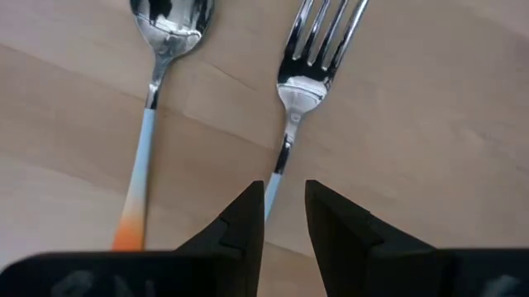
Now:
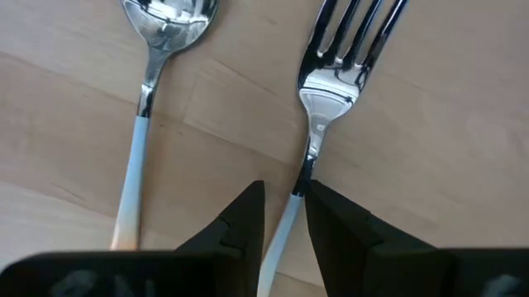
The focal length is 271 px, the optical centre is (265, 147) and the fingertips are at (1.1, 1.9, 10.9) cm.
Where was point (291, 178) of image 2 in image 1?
[272, 160]
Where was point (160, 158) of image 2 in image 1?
[164, 144]
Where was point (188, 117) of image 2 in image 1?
[186, 110]
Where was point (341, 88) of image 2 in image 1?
[312, 86]
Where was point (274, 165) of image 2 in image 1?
[258, 149]
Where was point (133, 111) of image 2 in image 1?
[142, 106]
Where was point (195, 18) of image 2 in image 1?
[192, 31]
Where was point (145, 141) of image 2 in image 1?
[152, 130]
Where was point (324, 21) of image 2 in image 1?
[296, 33]
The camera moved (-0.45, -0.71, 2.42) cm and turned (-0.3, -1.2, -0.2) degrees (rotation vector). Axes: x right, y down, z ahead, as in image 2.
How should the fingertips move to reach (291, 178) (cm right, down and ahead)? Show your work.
In image 1: (272, 160)
Lens distortion: small, but the point shifts too little to triangulate reliably
Depth ~ 11.5 cm
Right of the camera = (x - centre x) * depth / focal length = (291 - 265) * 11.5 / 271 = 1.1 cm
Down from the camera = (y - centre y) * depth / focal length = (178 - 147) * 11.5 / 271 = 1.3 cm
From the fingertips = (right, down, depth) - fingertips = (1.1, 1.3, 11.5) - (1.1, 1.9, 10.9) = (0.0, -0.6, 0.6) cm
Would closing now pinch that exact spot? maybe
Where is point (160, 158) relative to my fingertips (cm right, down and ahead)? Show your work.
In image 1: (164, 144)
Lens distortion: small
Corrected for the turn = (164, 144) rotated by (0.3, 1.2, 0.2) degrees = (170, 142)
Parallax in y = 142 - 158 = -16 px
Pixels from centre = 142 - 147 = -5 px
Depth = (focal length * move down - pixels from centre * move ahead) / parallax = (271 * (-0.71) - (-5) * 2.42) / (-16) = (-192.41 - (-12.1)) / (-16) = -180.31 / (-16) = 11.3 cm
Right of the camera = (x - centre x) * depth / focal length = (160 - 265) * 11.3 / 271 = -4.4 cm
Down from the camera = (y - centre y) * depth / focal length = (158 - 147) * 11.3 / 271 = 0.5 cm
From the fingertips = (right, down, depth) - fingertips = (-4.4, 0.5, 11.3) - (1.1, 1.9, 10.9) = (-5.5, -1.4, 0.4) cm
Would closing now pinch that exact spot? no
